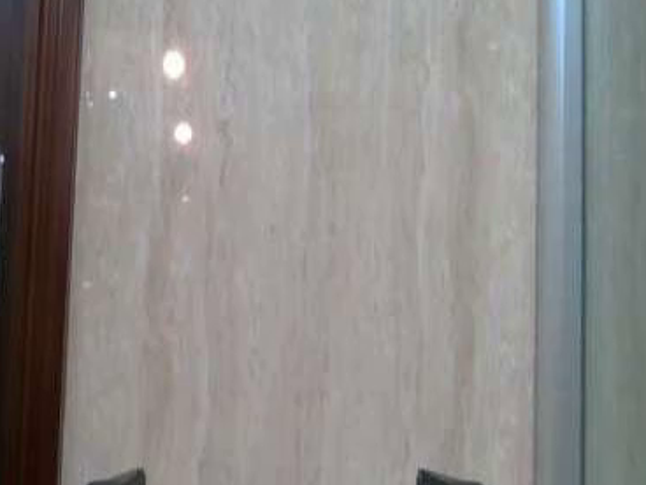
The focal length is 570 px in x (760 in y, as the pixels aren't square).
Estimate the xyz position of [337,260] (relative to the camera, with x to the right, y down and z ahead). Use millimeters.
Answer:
(14, 15, 610)

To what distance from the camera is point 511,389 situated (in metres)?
0.638

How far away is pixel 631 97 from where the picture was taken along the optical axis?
69.5cm

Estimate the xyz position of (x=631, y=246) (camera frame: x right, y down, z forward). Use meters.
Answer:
(0.334, 0.005, 0.670)

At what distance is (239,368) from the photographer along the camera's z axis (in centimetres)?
57.5

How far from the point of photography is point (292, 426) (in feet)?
1.903

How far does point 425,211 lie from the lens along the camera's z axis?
63.8cm

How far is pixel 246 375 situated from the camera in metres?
0.575

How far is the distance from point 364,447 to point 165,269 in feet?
0.813

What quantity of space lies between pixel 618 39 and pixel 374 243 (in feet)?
1.085

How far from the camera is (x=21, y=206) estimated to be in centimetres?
53.1

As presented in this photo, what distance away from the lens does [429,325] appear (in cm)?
62.4

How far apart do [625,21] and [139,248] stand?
0.575m

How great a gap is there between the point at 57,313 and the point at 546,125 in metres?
0.542

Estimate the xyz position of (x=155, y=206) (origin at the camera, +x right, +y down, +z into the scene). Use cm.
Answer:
(-17.3, -2.8, 57.3)

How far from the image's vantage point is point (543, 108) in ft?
2.221

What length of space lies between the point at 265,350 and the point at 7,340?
255mm

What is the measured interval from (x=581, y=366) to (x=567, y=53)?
25.3 cm
